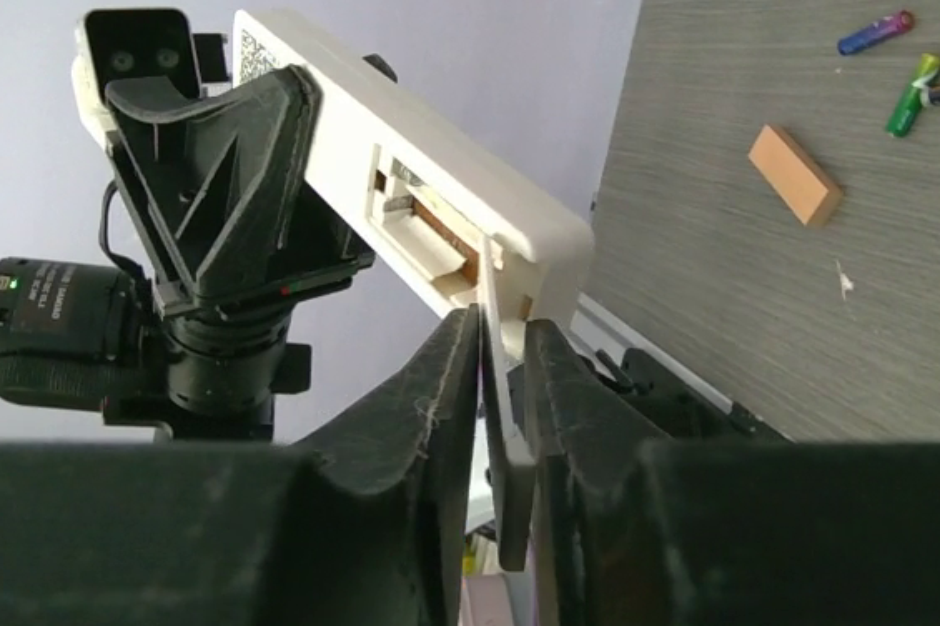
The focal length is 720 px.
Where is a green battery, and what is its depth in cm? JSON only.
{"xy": [927, 70], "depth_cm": 36.0}
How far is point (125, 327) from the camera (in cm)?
30.7
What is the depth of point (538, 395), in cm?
10.1
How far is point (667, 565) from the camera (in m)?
0.037
